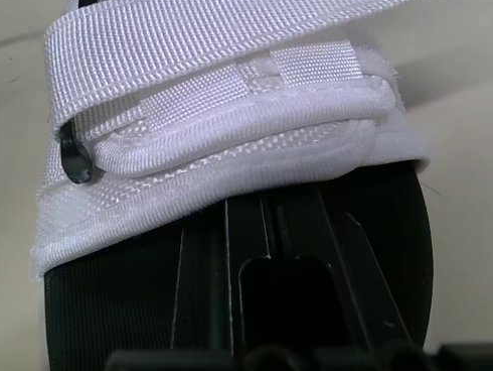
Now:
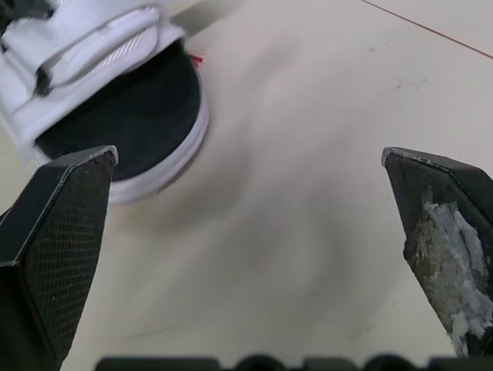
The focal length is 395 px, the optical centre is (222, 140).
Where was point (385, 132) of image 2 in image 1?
out of view
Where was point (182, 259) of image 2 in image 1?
out of view
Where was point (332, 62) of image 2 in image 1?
out of view
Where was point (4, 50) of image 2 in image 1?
moved
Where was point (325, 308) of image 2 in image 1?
out of view
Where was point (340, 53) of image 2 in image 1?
out of view
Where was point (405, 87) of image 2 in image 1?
out of view
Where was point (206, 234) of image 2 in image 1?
out of view
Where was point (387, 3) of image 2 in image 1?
out of view
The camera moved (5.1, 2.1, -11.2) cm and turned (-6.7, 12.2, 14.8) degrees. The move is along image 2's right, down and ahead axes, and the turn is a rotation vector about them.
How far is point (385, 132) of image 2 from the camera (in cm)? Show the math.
Match in image 1: out of view, so can't triangulate
Estimated depth ≈ 21.6 cm
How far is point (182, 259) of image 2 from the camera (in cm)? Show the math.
Match in image 1: out of view, so can't triangulate
Estimated depth ≈ 17.2 cm
